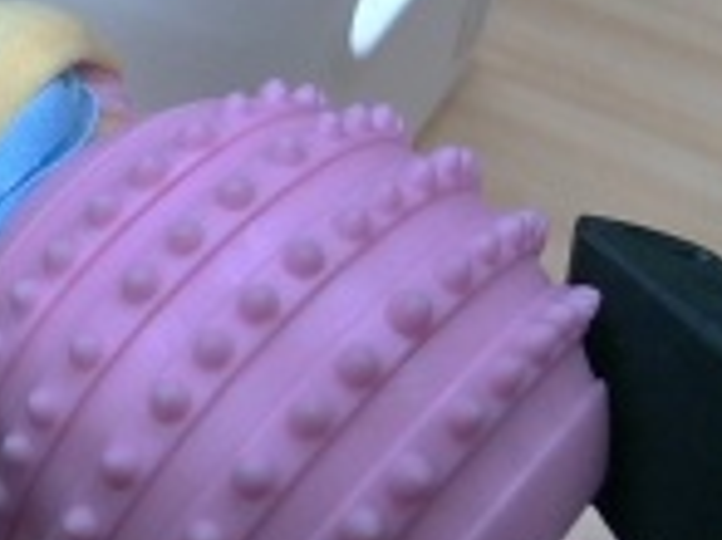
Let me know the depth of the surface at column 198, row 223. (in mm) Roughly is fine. 80
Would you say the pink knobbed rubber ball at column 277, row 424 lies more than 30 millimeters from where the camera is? Yes
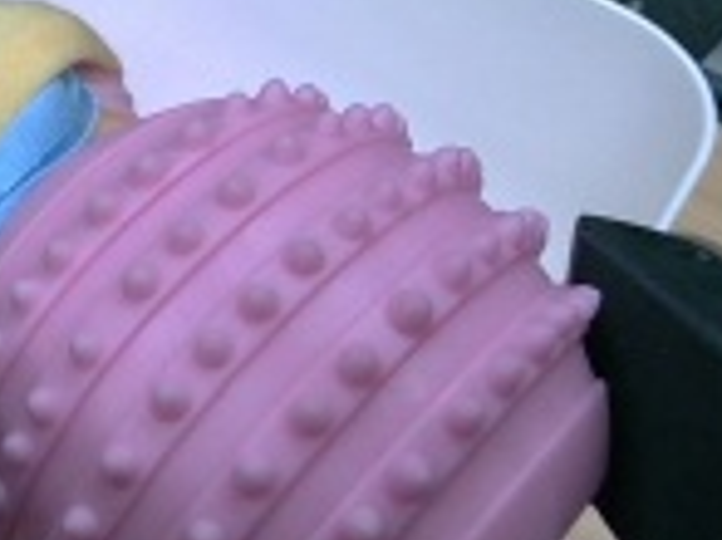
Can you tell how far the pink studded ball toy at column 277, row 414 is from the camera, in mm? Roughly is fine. 75
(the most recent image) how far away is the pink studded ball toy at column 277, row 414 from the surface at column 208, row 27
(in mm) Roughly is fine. 278
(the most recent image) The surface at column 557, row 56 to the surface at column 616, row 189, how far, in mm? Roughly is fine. 36
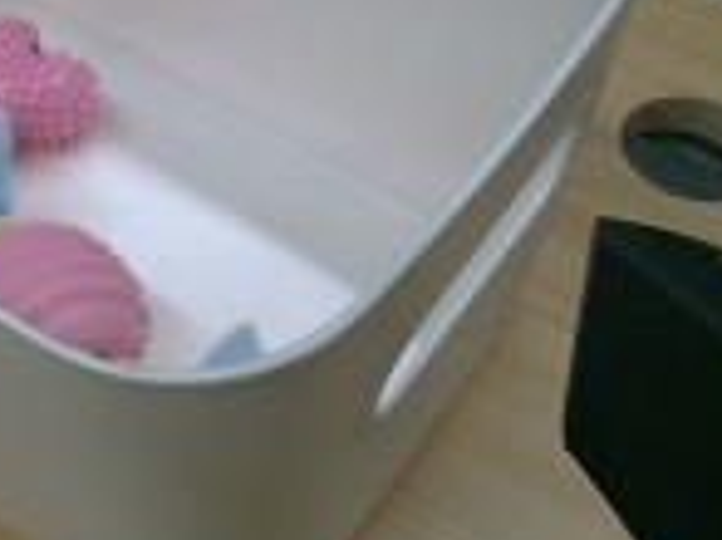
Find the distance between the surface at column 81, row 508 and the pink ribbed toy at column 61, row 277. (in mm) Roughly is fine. 92
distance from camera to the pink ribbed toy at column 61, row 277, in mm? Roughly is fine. 285
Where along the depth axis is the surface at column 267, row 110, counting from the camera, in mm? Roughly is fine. 365
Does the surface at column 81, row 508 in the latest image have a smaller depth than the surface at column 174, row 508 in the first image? No
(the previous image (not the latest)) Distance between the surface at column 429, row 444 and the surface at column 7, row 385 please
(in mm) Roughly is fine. 32
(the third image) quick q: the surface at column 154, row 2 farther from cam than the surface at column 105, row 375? Yes
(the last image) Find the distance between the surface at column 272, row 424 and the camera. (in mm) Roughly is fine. 170
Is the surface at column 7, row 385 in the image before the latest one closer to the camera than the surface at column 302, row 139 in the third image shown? Yes
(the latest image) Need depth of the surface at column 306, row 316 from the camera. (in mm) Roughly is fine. 330
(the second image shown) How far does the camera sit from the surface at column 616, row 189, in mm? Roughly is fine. 276
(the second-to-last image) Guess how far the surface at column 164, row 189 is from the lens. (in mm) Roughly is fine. 83
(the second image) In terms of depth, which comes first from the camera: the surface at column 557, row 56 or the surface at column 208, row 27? surface at column 557, row 56
